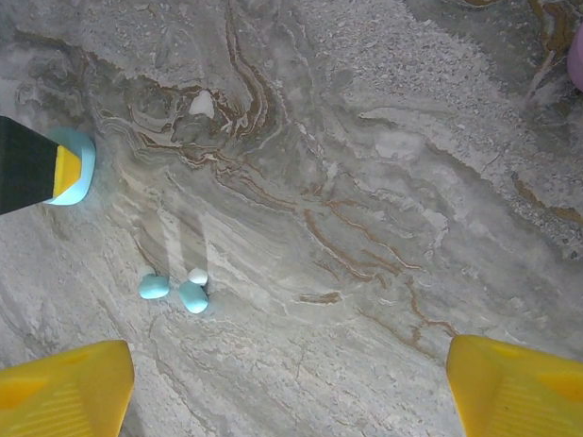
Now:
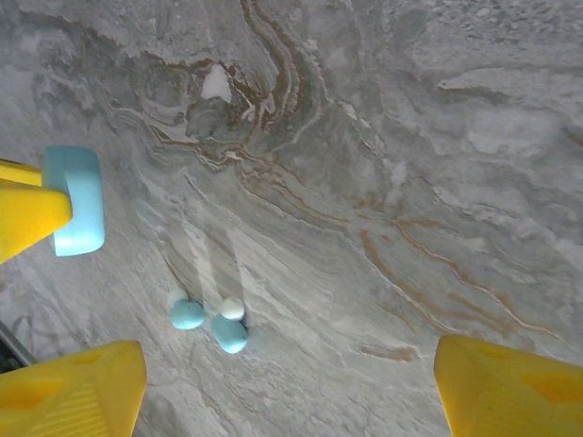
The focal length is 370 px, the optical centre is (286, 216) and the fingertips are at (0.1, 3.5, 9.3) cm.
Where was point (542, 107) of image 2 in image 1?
[415, 131]
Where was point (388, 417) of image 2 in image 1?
[317, 350]
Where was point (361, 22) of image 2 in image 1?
[313, 73]
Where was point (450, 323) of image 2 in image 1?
[362, 270]
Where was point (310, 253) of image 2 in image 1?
[266, 228]
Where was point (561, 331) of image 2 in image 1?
[427, 267]
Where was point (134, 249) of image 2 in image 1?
[105, 237]
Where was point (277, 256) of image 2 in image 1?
[240, 233]
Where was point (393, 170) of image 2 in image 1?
[329, 168]
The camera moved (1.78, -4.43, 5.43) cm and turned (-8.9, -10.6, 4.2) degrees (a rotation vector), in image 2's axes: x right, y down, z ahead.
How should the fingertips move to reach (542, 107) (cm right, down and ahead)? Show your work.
Match in image 1: (415, 131)
Lens distortion: small
Corrected for the turn = (415, 131) rotated by (8.9, 10.6, -4.2) degrees = (498, 43)
Disparity in y = 43 - 107 = -64 px
Pixels from centre = 43 - 216 = -173 px
Depth = (focal length * move down - pixels from centre * move ahead) / disparity = (370 * (-4.43) - (-173) * 5.43) / (-64) = (-1639.1 - (-939.39)) / (-64) = -699.71 / (-64) = 10.9 cm
Right of the camera = (x - centre x) * depth / focal length = (542 - 286) * 10.9 / 370 = 7.5 cm
Down from the camera = (y - centre y) * depth / focal length = (107 - 216) * 10.9 / 370 = -3.2 cm
Offset = (right, down, depth) - fingertips = (7.5, -3.2, 10.9) - (0.1, 3.5, 9.3) = (7.4, -6.7, 1.6) cm
Between the fingers? no
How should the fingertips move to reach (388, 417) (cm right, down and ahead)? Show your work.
Match in image 1: (317, 350)
Lens distortion: small
Corrected for the turn = (317, 350) rotated by (8.9, 10.6, -4.2) degrees = (393, 286)
Disparity in y = 286 - 417 = -131 px
Pixels from centre = 286 - 216 = 70 px
Depth = (focal length * move down - pixels from centre * move ahead) / disparity = (370 * (-4.43) - 70 * 5.43) / (-131) = (-1639.1 - 380.1) / (-131) = -2019.2 / (-131) = 15.4 cm
Right of the camera = (x - centre x) * depth / focal length = (388 - 286) * 15.4 / 370 = 4.2 cm
Down from the camera = (y - centre y) * depth / focal length = (417 - 216) * 15.4 / 370 = 8.4 cm
Offset = (right, down, depth) - fingertips = (4.2, 8.4, 15.4) - (0.1, 3.5, 9.3) = (4.1, 4.9, 6.1) cm
Between the fingers? no
